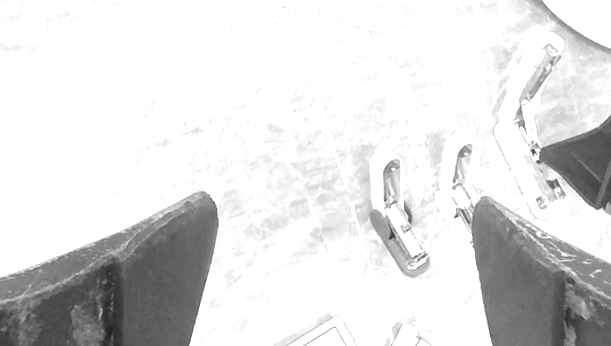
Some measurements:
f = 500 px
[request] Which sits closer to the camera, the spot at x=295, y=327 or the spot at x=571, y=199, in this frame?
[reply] The spot at x=295, y=327
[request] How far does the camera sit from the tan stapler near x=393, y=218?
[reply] 412 millimetres
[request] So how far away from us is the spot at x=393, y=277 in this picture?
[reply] 414 millimetres
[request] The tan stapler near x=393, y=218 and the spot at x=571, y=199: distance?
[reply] 203 millimetres
